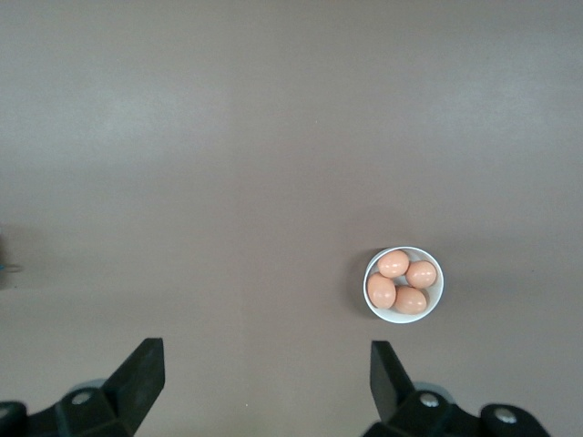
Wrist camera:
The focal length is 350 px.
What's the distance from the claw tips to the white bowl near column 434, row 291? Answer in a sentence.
The white bowl near column 434, row 291 lies roughly 17.1 in from the fingertips.
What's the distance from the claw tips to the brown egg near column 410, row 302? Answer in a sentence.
The brown egg near column 410, row 302 lies roughly 15.8 in from the fingertips.
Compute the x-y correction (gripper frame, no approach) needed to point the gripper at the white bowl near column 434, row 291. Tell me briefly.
Shift 8.9 in to the right and 3.6 in down.
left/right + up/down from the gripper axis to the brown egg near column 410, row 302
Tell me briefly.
It's 7.3 in to the right and 4.0 in down.
